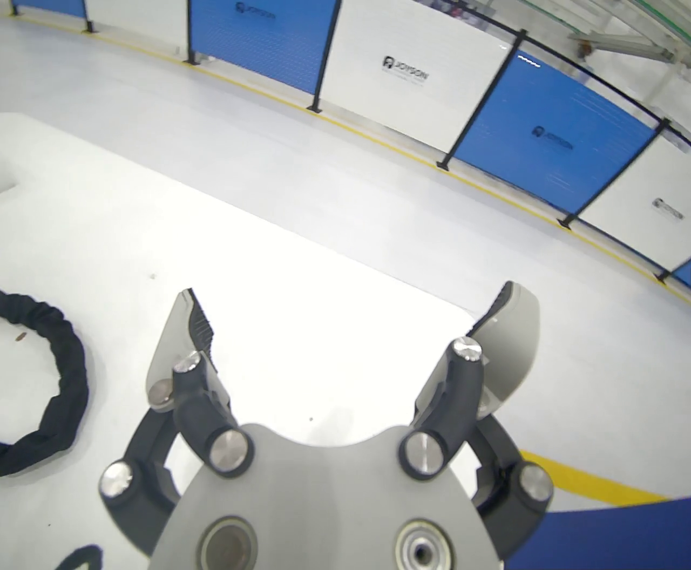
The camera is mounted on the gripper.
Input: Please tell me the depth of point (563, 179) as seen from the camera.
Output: roughly 230.6 centimeters
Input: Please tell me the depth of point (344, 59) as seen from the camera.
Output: roughly 217.6 centimeters
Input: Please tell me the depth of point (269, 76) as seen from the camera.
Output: roughly 246.0 centimeters
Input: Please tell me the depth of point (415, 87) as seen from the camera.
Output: roughly 216.2 centimeters
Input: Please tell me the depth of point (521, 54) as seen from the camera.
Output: roughly 182.0 centimeters
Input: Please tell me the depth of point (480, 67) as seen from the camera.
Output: roughly 194.6 centimeters
